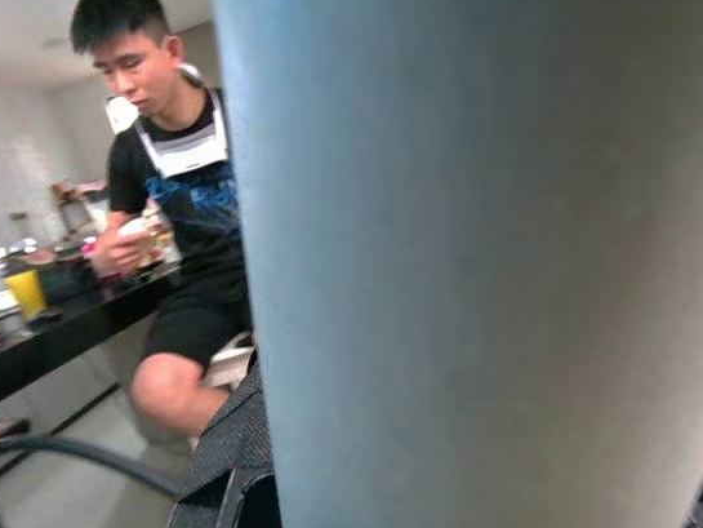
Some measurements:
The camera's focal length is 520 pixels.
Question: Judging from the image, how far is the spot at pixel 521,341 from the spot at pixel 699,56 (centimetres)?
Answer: 2.5 centimetres

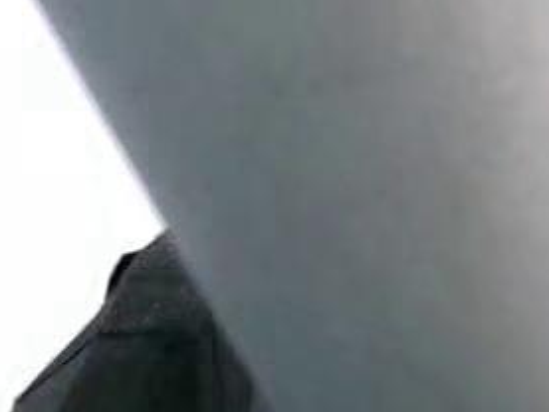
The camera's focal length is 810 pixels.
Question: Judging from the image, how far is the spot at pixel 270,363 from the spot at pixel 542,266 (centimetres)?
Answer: 2.5 centimetres

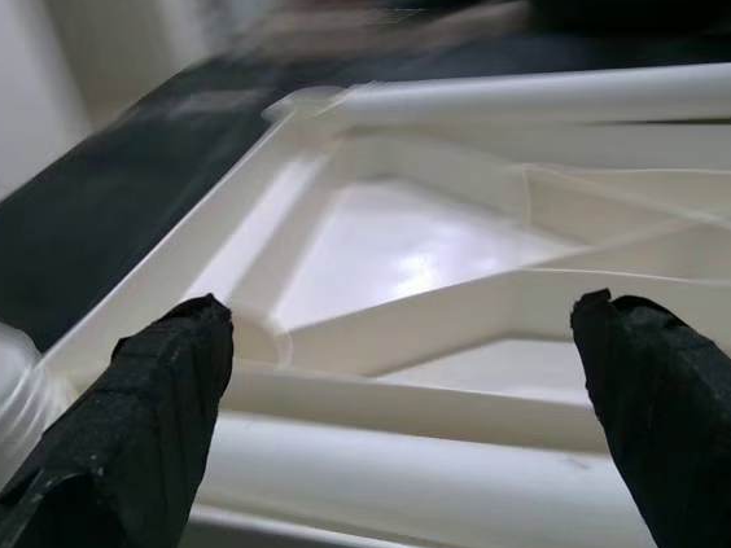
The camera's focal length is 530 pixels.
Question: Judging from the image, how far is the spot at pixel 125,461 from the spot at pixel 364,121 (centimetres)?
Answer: 29.4 centimetres

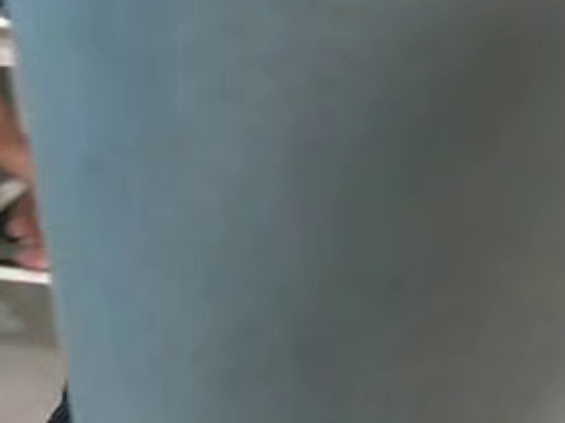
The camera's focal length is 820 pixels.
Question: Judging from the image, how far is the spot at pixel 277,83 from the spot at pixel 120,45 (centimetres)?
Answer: 0.9 centimetres

